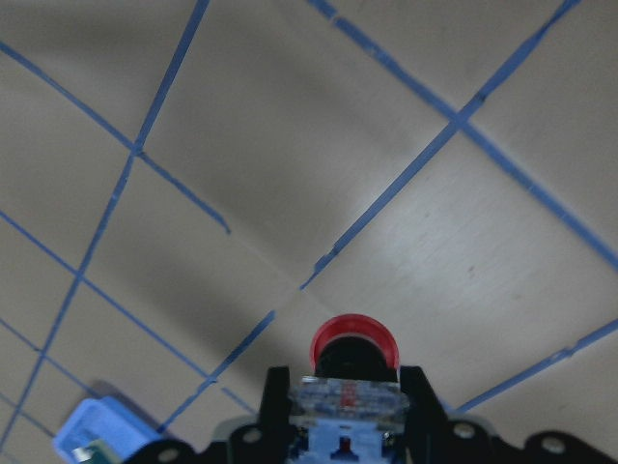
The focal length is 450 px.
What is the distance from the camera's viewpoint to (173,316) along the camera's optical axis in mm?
611

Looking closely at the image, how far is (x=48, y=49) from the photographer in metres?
0.471

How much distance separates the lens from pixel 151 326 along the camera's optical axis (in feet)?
2.091

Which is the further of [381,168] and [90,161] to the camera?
[90,161]

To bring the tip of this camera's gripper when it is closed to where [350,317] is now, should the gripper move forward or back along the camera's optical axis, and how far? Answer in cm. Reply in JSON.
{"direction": "forward", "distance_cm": 2.0}

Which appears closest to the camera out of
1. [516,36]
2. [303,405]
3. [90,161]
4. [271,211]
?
[303,405]

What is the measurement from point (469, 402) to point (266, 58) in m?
0.438

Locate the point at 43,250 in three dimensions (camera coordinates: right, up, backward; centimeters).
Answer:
(-38.4, -3.1, -63.2)

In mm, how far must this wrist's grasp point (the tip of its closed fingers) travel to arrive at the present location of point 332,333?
25

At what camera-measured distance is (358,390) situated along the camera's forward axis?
12.9 cm

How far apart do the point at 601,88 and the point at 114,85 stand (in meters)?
0.447

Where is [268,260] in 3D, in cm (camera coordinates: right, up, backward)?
(-5.2, -3.6, -51.3)

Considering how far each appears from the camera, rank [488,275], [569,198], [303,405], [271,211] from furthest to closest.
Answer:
1. [271,211]
2. [488,275]
3. [569,198]
4. [303,405]

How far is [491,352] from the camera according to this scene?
47.9cm

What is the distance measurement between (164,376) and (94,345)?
5.03 inches

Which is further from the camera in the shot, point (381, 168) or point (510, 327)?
point (510, 327)

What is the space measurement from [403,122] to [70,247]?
18.96 inches

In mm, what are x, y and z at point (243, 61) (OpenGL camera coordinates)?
(-65, 154, -411)

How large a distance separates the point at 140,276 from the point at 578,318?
1.688 feet

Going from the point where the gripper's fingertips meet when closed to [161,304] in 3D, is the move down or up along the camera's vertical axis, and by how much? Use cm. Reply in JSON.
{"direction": "down", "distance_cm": 4.3}

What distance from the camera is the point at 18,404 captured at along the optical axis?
0.888 meters

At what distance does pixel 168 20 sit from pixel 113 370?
21.89 inches

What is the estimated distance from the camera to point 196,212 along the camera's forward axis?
51.2cm

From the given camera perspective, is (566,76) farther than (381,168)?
No

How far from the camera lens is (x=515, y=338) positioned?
1.516 feet

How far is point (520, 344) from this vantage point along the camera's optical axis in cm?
46.3

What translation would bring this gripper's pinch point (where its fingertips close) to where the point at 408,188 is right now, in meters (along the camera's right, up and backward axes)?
(0.078, 0.098, -0.260)
